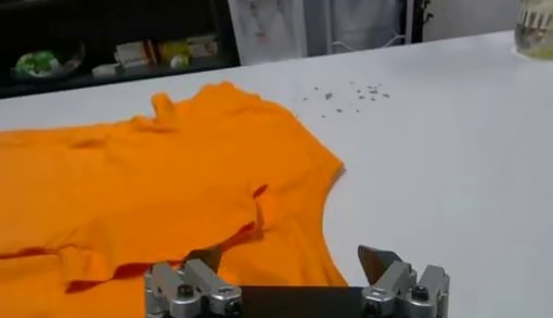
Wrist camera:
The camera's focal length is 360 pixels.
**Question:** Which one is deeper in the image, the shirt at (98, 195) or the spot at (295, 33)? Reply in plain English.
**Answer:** In terms of distance to the camera, between the spot at (295, 33) and the shirt at (98, 195) the larger belongs to the spot at (295, 33).

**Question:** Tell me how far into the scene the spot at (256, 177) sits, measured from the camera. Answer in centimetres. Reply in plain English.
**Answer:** The spot at (256, 177) is at a depth of 33.0cm.

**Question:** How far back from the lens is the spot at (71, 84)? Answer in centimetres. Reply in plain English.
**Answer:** The spot at (71, 84) is at a depth of 173.8cm.

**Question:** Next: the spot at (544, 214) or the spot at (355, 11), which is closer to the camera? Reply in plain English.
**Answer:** Between the spot at (544, 214) and the spot at (355, 11), the one closer to the camera is the spot at (544, 214).

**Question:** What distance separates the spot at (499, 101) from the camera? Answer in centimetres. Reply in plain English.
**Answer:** Along the camera's viewing axis, the spot at (499, 101) is 38.1cm out.

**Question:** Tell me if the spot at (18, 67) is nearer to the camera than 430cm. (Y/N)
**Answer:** Y

